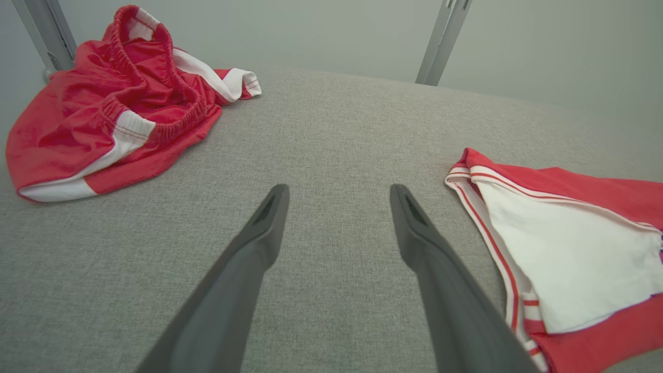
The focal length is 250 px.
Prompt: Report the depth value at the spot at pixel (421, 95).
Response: roughly 39.9 centimetres

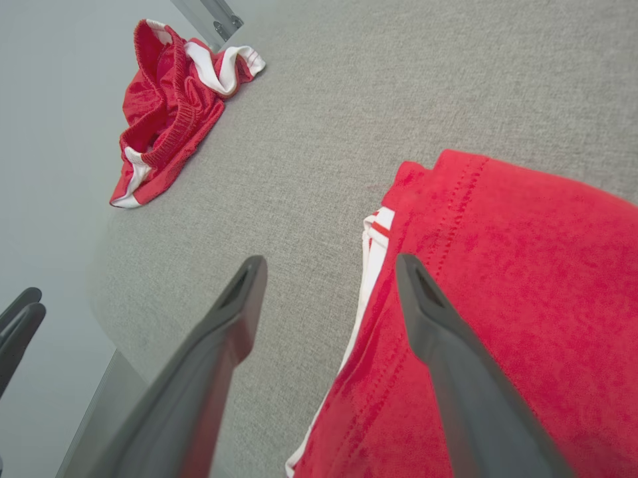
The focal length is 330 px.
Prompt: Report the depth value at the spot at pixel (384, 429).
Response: roughly 12.9 centimetres

